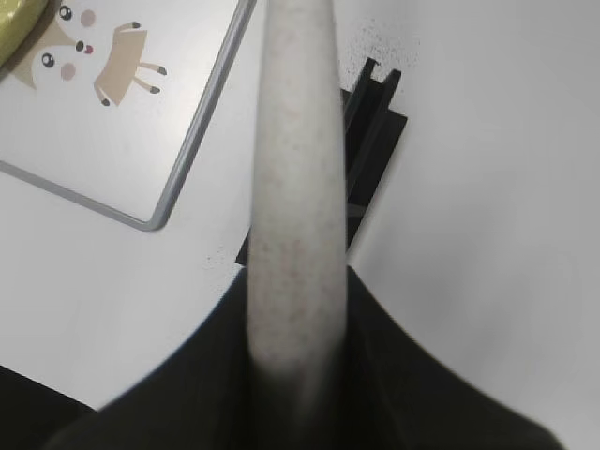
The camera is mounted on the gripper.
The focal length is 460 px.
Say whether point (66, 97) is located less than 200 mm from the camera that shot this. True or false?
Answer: False.
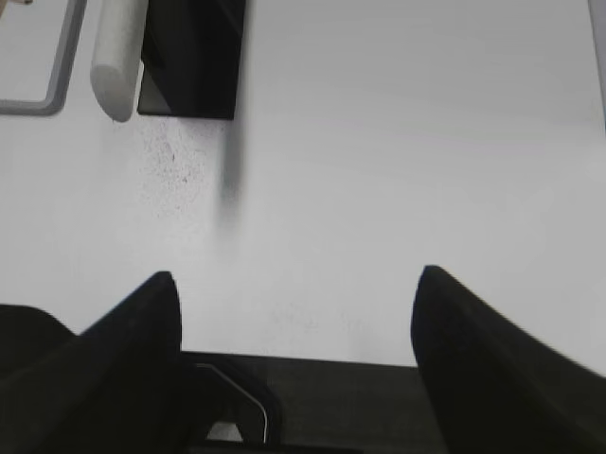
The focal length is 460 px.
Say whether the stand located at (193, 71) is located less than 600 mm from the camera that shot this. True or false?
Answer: True.
